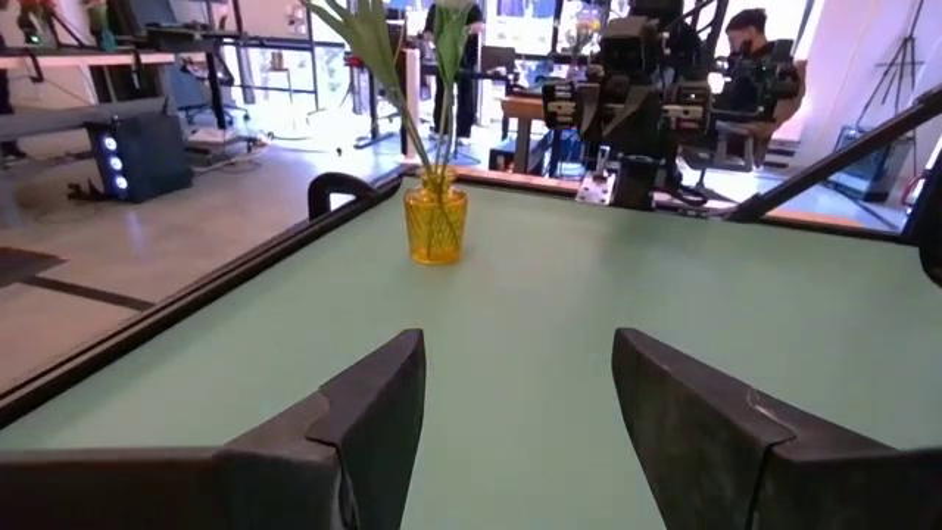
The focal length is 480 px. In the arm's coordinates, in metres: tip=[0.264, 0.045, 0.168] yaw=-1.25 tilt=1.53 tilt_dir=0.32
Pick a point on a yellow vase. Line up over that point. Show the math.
Yellow vase: pixel (436, 200)
Spot straight below the gripper: below the image
Gap right in the image ≈ -0.048 m
Gap up in the image ≈ 0.408 m
Image right, in the arm's axes = (cos(yaw), sin(yaw)) = (cos(-1.25), sin(-1.25)) = (0.315, -0.949)
Image up, in the arm's axes = (-sin(yaw), cos(yaw)) = (0.949, 0.315)
Move = gap right · image right + gap up · image up = -0.048 · (0.315, -0.949) + 0.408 · (0.949, 0.315) = (0.372, 0.174) m
Target = tip + move = (0.264, 0.045) + (0.372, 0.174) = (0.636, 0.219) m
Distance to move = √(0.372² + 0.174²) = 0.411 m
Lined up before moving (within 0.02 m)? 0.411 ≥ 0.02, so no
